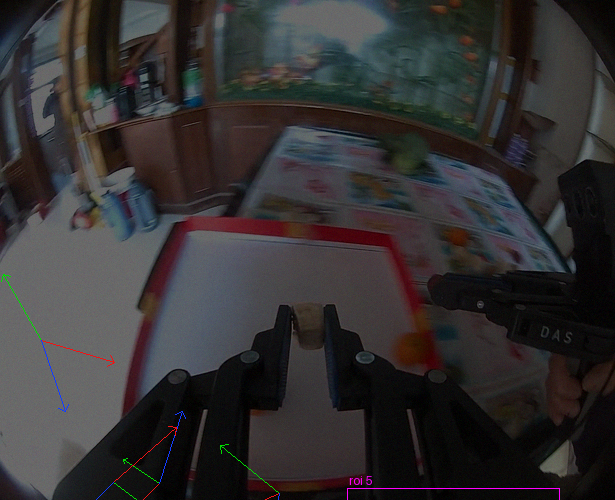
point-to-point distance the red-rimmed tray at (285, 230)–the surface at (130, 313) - 45.7 inches
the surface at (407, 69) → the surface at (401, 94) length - 7.1 inches
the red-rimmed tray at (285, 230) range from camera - 11.0 inches
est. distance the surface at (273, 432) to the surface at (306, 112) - 53.3 inches
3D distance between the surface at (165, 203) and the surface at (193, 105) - 27.5 inches
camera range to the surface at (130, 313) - 37.6 inches
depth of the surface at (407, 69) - 38.4 inches
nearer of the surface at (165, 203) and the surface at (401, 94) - the surface at (401, 94)
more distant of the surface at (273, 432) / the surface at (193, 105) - the surface at (193, 105)
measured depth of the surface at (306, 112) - 44.9 inches
